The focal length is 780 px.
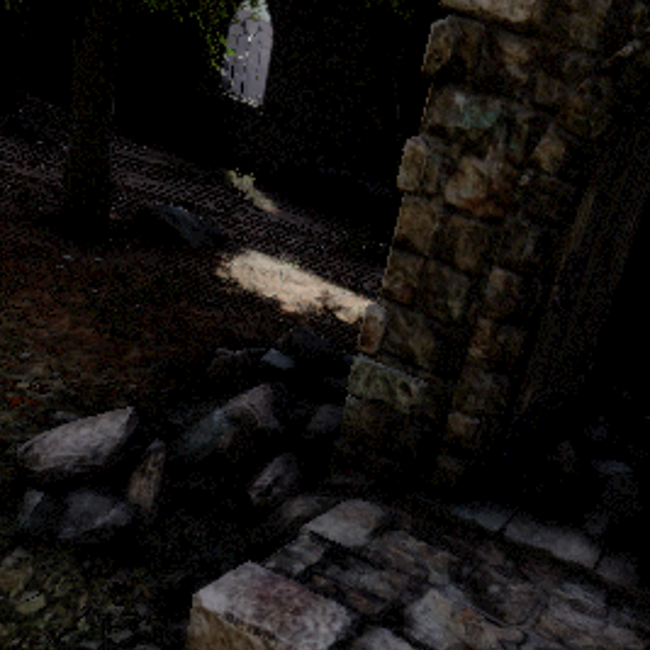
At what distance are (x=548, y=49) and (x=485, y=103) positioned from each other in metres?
0.56

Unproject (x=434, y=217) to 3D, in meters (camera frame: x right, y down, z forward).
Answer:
(0.87, -0.78, 6.05)

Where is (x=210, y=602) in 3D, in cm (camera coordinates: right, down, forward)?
(-63, 160, 452)

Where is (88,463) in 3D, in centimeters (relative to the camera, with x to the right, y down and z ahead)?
(-184, 119, 684)

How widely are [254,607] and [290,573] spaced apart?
51cm

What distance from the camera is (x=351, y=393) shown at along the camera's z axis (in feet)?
21.4

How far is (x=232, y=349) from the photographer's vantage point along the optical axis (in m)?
9.29

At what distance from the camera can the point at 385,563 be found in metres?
5.30

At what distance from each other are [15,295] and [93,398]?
197 cm

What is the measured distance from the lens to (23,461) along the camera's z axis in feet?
23.2

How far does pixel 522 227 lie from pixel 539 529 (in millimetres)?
2429

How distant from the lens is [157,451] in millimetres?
6558

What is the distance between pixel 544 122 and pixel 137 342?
523cm

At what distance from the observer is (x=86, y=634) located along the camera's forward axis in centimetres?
567

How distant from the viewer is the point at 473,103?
5.81 metres

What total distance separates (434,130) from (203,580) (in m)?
3.80

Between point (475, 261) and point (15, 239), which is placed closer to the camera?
point (475, 261)

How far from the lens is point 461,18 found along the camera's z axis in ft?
19.0

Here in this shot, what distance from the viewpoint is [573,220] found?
5755mm
